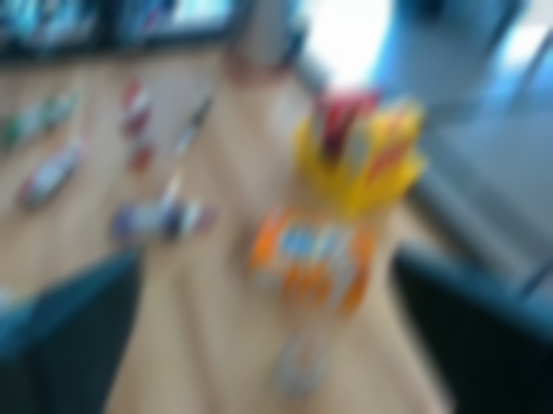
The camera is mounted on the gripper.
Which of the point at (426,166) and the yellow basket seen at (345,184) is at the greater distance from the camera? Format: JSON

{"result": "point at (426,166)"}

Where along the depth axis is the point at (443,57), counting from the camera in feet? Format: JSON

{"result_ft": 9.3}

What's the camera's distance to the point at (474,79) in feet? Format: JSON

{"result_ft": 8.7}

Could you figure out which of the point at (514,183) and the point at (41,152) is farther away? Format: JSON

{"result": "point at (514,183)"}

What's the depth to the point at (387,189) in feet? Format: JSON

{"result_ft": 1.6}

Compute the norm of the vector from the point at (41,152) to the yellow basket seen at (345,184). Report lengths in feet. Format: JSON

{"result_ft": 1.5}

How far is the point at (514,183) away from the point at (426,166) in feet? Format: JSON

{"result_ft": 1.4}

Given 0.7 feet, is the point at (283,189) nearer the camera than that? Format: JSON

{"result": false}

